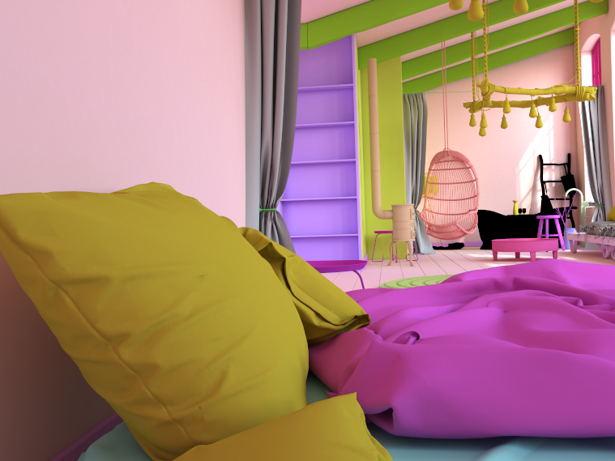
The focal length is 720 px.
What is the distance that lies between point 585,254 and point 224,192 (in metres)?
8.40

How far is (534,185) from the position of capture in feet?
46.3

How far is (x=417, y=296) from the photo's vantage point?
2474 mm

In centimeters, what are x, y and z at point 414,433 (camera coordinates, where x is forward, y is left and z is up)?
(145, -21, -41)

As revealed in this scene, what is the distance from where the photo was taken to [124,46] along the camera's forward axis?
239 centimetres

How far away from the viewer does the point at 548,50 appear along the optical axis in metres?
14.0

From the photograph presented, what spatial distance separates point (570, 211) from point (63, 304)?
12666 mm

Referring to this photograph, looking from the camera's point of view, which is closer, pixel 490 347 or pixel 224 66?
pixel 490 347

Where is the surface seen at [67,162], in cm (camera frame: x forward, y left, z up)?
(193, 66, 19)

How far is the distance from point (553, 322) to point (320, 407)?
0.95m

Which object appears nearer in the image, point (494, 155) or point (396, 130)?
point (396, 130)

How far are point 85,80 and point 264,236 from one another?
2.29 feet

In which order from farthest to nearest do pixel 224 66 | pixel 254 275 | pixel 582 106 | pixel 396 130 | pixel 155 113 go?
pixel 582 106
pixel 396 130
pixel 224 66
pixel 155 113
pixel 254 275

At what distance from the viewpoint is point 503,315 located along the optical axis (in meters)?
2.14

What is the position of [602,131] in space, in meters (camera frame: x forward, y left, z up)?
(12.11, -4.87, 1.64)

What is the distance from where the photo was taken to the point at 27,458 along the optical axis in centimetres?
167

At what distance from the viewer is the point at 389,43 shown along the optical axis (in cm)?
1016

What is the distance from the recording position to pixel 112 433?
1.63 meters

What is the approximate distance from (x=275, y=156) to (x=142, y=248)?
124 inches

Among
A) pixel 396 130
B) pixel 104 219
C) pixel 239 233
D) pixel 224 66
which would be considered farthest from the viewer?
pixel 396 130

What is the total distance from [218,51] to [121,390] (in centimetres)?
274

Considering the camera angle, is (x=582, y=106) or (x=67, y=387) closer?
(x=67, y=387)

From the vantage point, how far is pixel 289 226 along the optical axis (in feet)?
30.8
